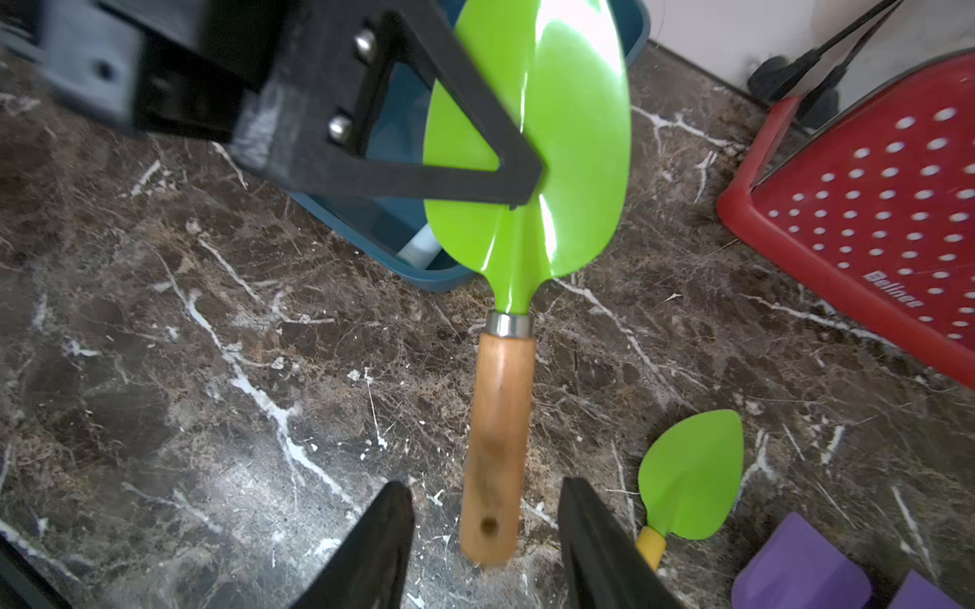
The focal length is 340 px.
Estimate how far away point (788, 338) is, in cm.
32.0
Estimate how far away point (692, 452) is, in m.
0.276
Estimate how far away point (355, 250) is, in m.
0.317
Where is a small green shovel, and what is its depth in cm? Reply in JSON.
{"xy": [688, 478], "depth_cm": 27.5}
